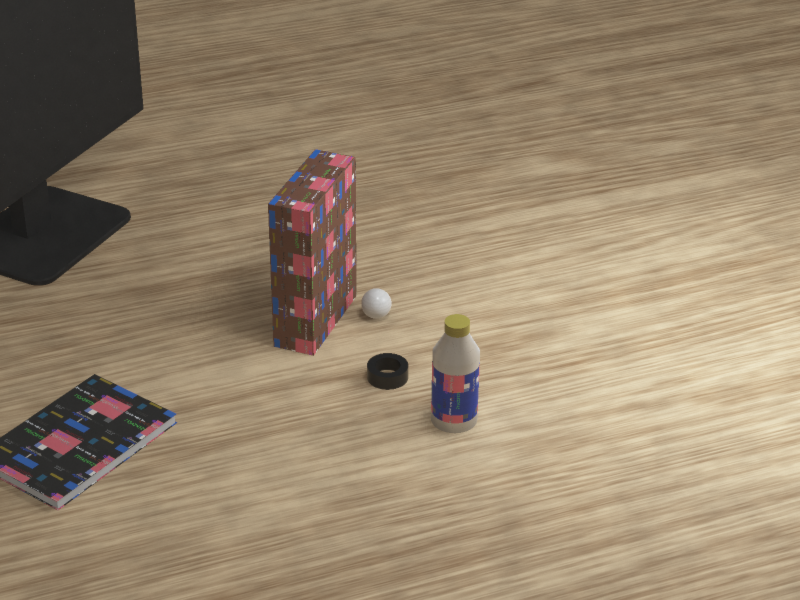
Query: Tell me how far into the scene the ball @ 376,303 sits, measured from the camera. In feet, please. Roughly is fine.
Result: 7 feet
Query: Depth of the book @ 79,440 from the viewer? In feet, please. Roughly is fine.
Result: 7 feet
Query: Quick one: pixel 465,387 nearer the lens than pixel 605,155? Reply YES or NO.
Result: YES
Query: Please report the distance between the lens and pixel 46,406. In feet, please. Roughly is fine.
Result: 7 feet
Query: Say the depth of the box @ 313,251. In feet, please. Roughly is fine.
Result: 7 feet
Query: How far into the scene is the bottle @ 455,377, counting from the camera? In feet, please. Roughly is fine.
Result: 7 feet
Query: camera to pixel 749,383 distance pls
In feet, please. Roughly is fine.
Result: 7 feet
